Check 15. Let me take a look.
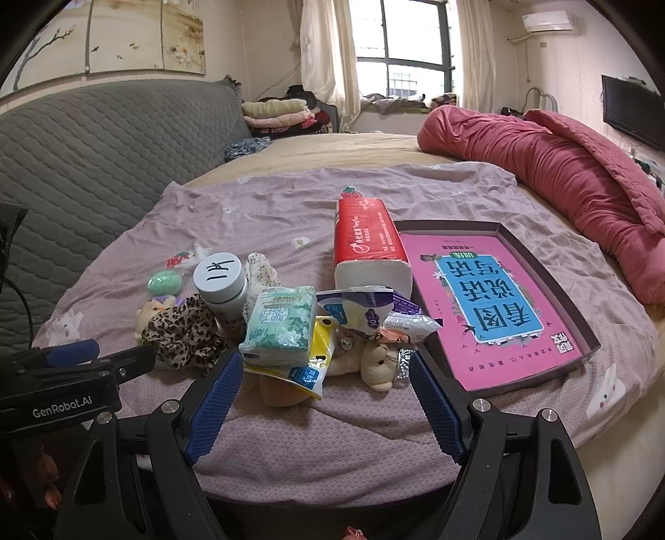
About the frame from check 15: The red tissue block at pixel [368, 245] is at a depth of 0.251 meters.
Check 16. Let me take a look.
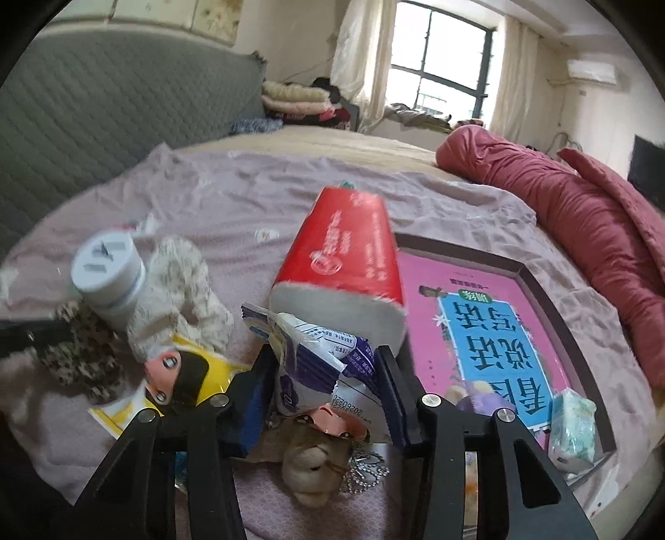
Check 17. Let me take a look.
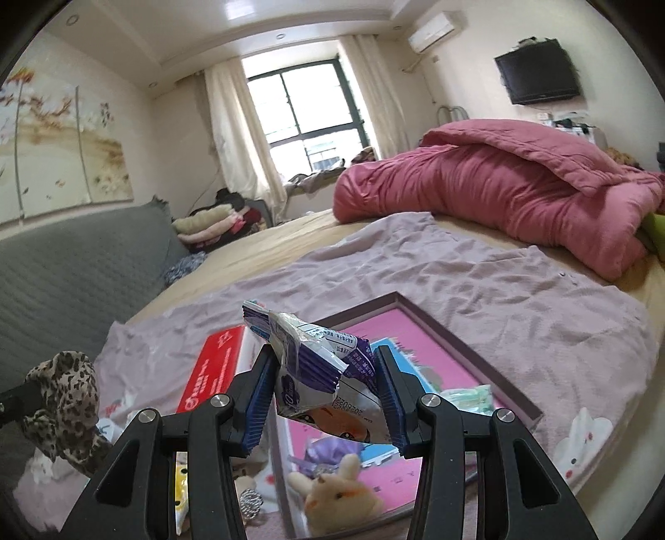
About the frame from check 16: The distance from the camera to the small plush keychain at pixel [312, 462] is 0.102 meters.
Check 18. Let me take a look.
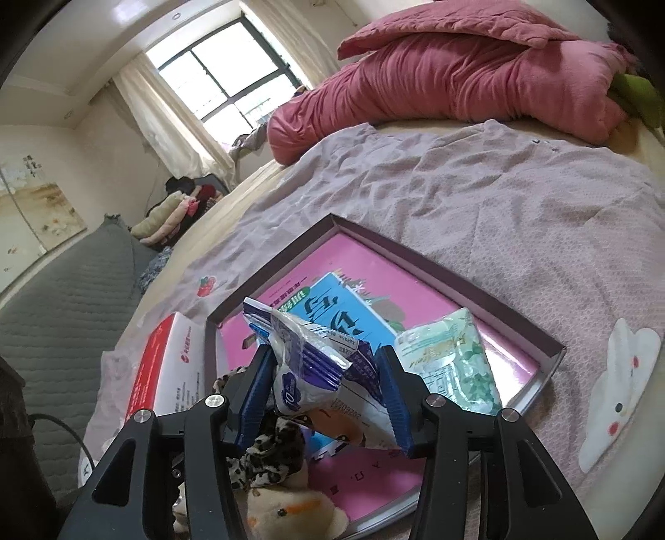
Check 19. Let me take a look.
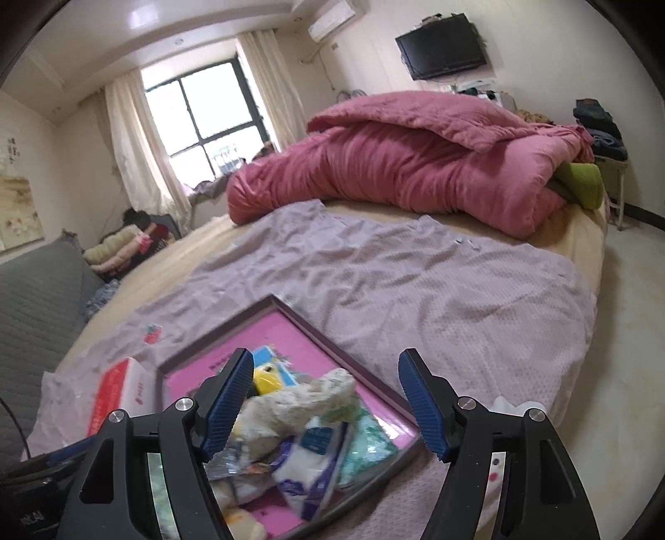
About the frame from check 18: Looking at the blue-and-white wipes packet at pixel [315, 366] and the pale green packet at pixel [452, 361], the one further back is the pale green packet.
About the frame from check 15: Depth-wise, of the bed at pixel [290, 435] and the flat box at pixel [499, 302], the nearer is the bed.
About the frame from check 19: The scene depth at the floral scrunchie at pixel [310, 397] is 0.150 meters.
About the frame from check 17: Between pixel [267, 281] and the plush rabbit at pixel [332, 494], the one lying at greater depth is pixel [267, 281].
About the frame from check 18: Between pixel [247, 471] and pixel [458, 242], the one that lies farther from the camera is pixel [458, 242].
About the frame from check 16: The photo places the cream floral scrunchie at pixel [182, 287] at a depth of 0.154 meters.
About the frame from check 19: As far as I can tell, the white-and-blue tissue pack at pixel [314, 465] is 0.135 meters from the camera.
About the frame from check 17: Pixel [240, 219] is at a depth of 1.954 meters.
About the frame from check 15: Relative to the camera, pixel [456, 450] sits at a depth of 0.059 meters.
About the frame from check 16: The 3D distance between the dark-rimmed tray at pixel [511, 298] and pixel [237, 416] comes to 0.341 meters.
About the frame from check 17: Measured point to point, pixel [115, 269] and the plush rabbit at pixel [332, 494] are 1.295 meters apart.
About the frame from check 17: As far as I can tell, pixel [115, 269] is 0.910 meters from the camera.
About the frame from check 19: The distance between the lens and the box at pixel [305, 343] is 0.308 meters.
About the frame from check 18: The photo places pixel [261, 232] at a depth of 0.516 meters.
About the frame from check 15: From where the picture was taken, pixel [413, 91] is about 2.696 meters away.
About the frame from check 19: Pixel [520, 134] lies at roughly 0.317 meters from the camera.
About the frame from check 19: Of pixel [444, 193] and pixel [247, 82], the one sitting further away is pixel [247, 82].
